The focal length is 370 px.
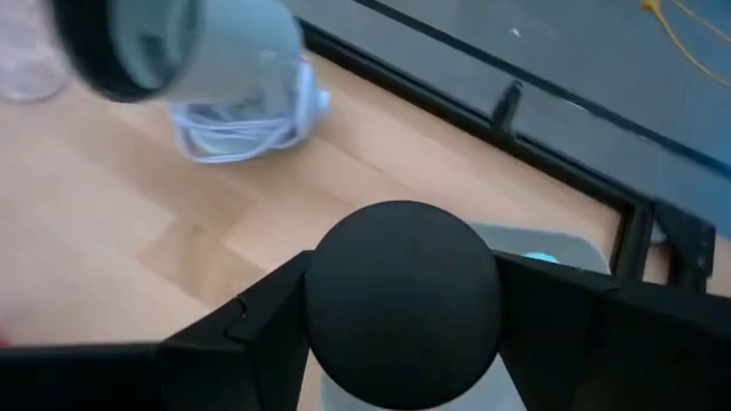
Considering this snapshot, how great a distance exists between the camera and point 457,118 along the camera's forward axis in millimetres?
403

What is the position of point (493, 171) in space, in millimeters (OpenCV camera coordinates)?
(135, -36, 388)

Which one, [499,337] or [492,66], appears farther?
[492,66]

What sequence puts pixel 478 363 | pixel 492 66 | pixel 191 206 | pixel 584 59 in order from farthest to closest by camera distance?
pixel 584 59, pixel 492 66, pixel 191 206, pixel 478 363

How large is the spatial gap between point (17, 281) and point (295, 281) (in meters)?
0.32

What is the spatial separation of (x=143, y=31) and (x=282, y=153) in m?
0.15

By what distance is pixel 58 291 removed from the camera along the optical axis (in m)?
0.28

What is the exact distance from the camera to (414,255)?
8.1 centimetres

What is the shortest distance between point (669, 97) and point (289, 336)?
2.06 m

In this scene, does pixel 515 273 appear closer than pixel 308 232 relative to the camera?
Yes

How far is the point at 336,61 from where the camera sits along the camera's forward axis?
1.397 ft

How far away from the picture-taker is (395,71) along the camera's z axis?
412 mm

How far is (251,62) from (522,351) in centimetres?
25.1

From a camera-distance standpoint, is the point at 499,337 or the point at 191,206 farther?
the point at 191,206

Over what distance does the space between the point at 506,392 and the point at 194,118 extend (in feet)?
1.16

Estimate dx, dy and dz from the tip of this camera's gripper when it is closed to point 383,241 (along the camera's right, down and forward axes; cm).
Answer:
(-0.7, -1.1, -2.7)

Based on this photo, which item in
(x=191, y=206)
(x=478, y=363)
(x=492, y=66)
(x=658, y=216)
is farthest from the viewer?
(x=492, y=66)

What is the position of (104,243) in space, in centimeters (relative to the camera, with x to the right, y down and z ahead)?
(-21.5, 3.1, 30.3)

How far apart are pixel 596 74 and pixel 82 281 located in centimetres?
188.2

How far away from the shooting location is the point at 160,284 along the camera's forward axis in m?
0.29

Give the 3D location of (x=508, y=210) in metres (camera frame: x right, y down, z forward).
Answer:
(0.143, 0.005, 0.369)

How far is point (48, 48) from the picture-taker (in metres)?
0.39

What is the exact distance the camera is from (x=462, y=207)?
363 millimetres

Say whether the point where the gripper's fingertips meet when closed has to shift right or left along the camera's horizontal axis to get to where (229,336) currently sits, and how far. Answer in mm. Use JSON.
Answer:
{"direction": "left", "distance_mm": 32}

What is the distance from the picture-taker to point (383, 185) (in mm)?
363

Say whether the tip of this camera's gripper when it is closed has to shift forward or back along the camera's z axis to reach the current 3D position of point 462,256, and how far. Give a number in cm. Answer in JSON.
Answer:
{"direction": "back", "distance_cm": 2.8}

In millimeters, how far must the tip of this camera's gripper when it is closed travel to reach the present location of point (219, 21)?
193
